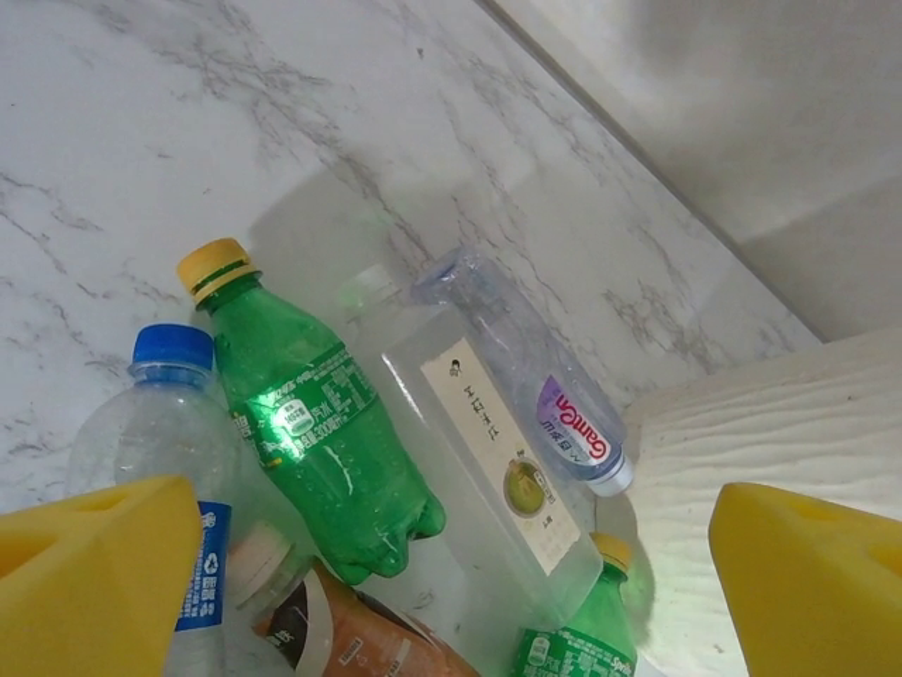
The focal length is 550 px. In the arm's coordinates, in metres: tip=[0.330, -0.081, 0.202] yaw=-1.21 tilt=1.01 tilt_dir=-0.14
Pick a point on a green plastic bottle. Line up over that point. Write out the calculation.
Green plastic bottle: at (312, 415)
Spot straight below the gripper: (225, 510)
Offset right in the picture ~ 0.026 m
Offset up in the picture ~ 0.037 m
Picture right, in the arm's axes = (cos(yaw), sin(yaw)) = (cos(-1.21), sin(-1.21)) = (0.353, -0.936)
Picture up, in the arm's axes = (-sin(yaw), cos(yaw)) = (0.936, 0.353)
Move = offset right * picture right + offset up * picture up = 0.026 * (0.353, -0.936) + 0.037 * (0.936, 0.353) = (0.044, -0.011) m
Target = tip + move = (0.330, -0.081) + (0.044, -0.011) = (0.374, -0.092) m
Distance to move = sqrt(0.044**2 + (-0.011)**2) = 0.045 m
Lined up already (within 0.02 m)? 0.045 >= 0.02, so no
